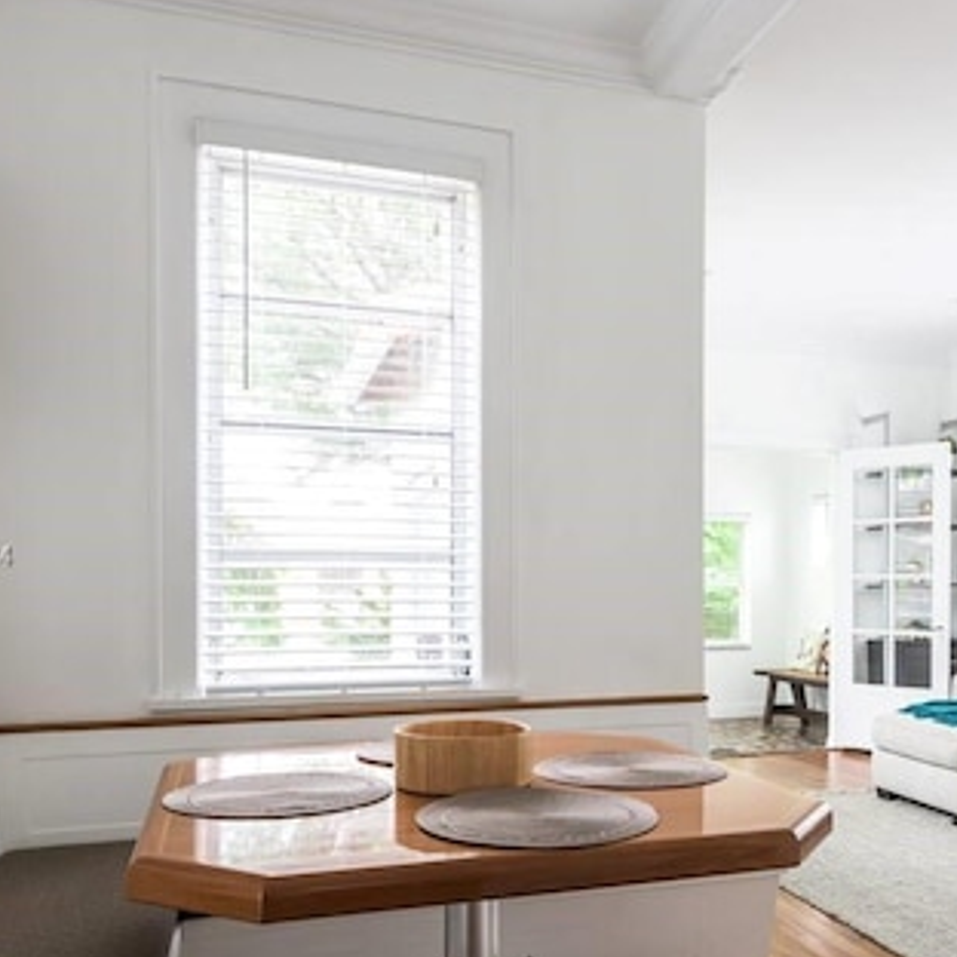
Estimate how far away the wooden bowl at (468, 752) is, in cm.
159.9
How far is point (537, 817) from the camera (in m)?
1.416
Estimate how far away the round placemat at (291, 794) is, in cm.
156.7
